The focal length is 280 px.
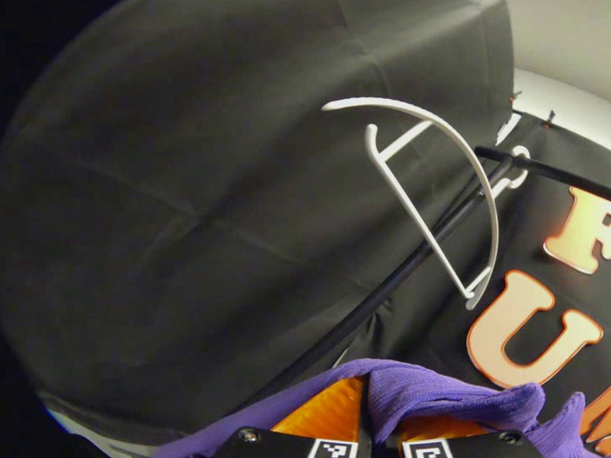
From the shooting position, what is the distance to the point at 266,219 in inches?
17.79

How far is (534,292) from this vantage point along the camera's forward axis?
1.552ft

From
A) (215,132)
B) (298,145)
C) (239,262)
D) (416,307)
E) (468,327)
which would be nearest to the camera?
(215,132)

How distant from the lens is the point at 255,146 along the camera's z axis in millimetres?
366

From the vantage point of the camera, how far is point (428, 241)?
0.23m

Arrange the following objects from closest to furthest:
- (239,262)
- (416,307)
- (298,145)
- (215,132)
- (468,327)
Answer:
(215,132), (298,145), (239,262), (468,327), (416,307)

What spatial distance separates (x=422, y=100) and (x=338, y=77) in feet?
0.78

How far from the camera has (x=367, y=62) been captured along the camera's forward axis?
0.36 metres

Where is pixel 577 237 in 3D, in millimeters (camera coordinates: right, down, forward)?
(706, 15, 442)

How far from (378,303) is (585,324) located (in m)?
0.58

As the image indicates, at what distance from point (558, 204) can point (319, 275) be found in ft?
2.42

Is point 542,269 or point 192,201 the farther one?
point 542,269

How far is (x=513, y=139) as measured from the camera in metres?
0.77

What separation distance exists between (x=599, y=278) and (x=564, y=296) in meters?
0.12

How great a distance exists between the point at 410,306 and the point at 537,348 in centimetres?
40.2

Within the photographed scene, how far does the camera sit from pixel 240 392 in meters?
0.66

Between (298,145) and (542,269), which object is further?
(542,269)

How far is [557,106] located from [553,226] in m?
1.72

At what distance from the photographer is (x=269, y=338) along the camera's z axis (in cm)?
63.1

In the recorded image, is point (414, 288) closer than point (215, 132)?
No

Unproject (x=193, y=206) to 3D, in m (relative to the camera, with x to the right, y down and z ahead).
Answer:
(-0.163, -0.037, 0.362)

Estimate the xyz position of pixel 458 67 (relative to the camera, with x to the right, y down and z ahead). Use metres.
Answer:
(0.324, -0.459, 0.463)

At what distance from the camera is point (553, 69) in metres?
1.10
